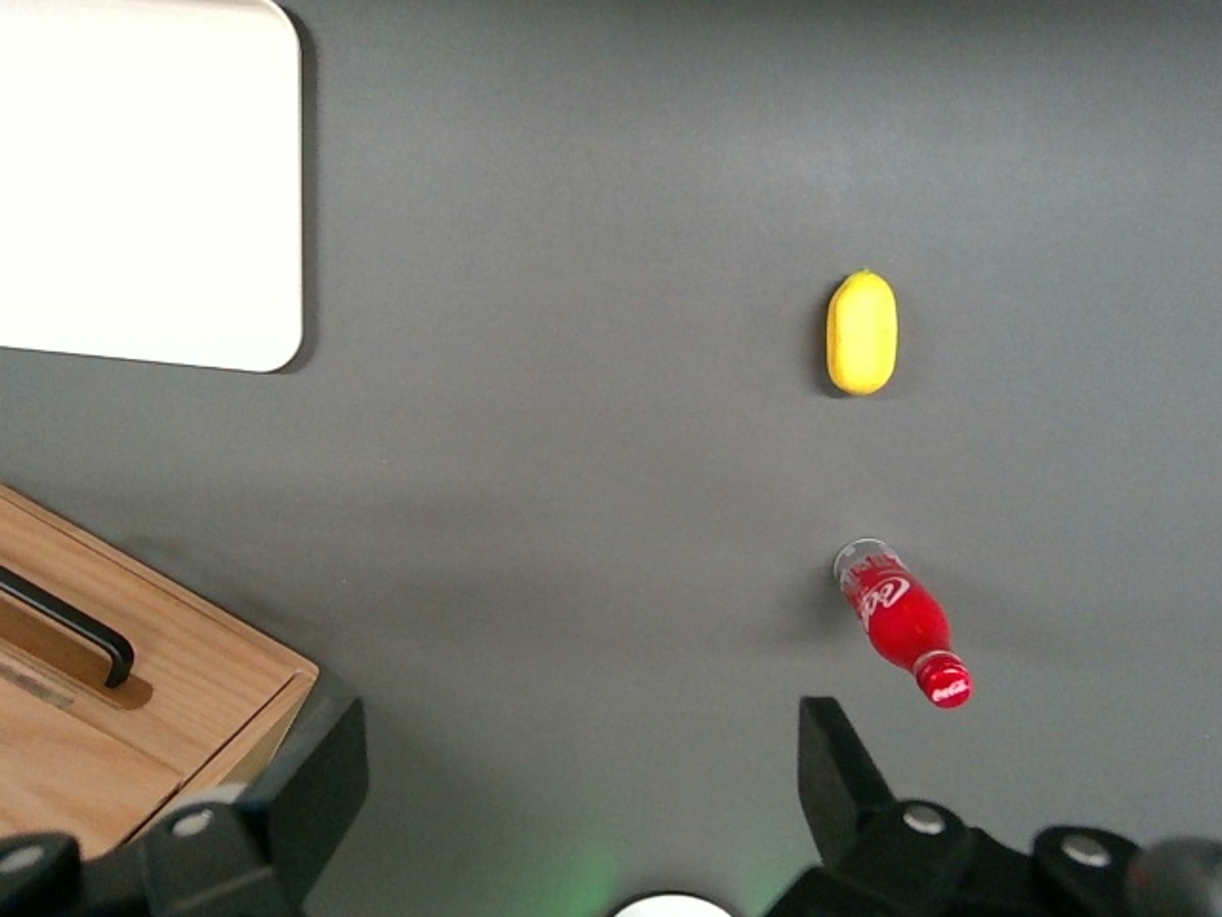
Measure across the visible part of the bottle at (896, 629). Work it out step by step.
Physical size ≈ 5.0 cm
Endpoints: (873, 645), (936, 603)
Size in the image = √((936 − 873)² + (645 − 603)²) = 76 px
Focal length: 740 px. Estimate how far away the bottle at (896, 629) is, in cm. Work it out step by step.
Depth = focal length × physical size / size in the image = 740 × 5.0 / 76 = 48.7 cm
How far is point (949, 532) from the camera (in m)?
0.589
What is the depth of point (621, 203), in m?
0.541
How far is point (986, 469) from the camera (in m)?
0.577
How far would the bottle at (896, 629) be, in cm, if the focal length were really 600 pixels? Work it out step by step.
Depth = focal length × physical size / size in the image = 600 × 5.0 / 76 = 39.5 cm
